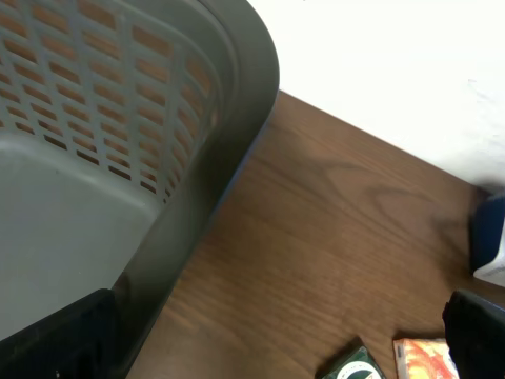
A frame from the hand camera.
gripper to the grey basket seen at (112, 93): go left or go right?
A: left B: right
A
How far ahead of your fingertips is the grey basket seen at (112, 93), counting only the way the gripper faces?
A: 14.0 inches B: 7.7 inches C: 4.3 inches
B
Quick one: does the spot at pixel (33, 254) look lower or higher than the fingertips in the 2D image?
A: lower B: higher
B
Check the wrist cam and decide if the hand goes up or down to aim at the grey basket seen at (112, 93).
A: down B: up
B
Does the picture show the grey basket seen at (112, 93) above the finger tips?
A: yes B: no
A
